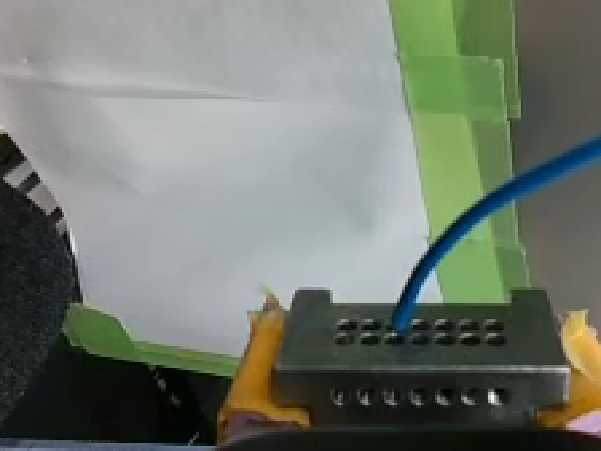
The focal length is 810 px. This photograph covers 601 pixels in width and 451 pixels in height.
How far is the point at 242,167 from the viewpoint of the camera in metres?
0.386

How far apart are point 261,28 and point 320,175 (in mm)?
72

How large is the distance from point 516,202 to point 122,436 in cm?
72.4

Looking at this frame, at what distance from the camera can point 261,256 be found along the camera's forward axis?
425mm

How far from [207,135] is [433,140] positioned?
118 mm

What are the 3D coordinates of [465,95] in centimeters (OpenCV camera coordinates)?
(6.0, -4.8, 29.0)

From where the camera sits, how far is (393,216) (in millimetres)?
353

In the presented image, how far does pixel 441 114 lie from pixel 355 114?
38 millimetres

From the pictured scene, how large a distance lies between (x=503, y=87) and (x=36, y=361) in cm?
34.1

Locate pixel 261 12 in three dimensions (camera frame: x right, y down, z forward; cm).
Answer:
(-1.4, -8.1, 31.3)

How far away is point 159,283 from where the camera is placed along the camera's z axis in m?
0.495

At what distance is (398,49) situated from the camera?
29.0 centimetres

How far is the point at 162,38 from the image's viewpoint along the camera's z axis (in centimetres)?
35.6

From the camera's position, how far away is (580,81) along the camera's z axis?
265 mm

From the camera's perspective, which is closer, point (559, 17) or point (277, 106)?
point (559, 17)

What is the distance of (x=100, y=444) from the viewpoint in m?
0.515

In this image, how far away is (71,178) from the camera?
1.572ft

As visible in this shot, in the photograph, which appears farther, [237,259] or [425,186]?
[237,259]

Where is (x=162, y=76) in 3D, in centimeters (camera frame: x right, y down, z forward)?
(-6.1, -6.7, 37.4)

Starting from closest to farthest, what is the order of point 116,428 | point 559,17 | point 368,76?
point 559,17 < point 368,76 < point 116,428

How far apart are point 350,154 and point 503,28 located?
0.096 metres

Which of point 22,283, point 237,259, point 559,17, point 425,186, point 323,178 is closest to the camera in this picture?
point 559,17

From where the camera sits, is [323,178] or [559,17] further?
[323,178]
